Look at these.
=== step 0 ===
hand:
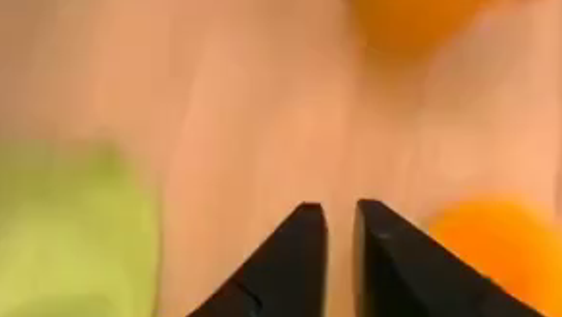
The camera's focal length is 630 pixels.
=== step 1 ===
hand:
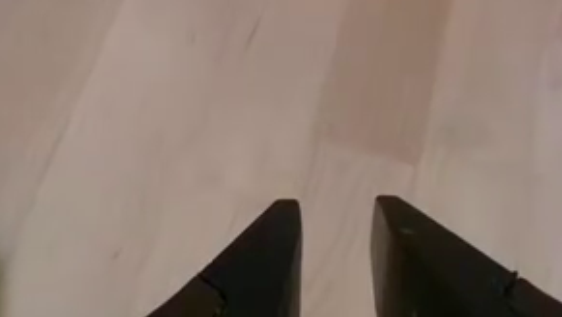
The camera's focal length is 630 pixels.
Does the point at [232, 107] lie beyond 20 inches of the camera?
No
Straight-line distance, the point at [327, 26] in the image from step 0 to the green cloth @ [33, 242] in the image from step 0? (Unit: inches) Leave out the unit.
8.5
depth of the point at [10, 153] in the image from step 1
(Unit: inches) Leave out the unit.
9.7
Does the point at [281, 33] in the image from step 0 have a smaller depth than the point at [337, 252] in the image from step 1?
No
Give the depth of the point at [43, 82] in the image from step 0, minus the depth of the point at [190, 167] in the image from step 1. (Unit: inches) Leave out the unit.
3.7
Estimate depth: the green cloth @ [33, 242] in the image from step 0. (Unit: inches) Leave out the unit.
11.3
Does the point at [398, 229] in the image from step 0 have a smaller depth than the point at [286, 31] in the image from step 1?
Yes
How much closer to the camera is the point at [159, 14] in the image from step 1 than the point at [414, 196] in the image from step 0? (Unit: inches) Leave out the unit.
4.0
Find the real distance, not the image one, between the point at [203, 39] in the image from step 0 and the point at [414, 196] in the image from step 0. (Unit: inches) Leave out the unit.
6.2
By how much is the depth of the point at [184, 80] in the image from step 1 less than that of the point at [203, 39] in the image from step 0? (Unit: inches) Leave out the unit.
4.3
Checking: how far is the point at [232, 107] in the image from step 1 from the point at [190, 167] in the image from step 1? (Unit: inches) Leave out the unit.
1.2
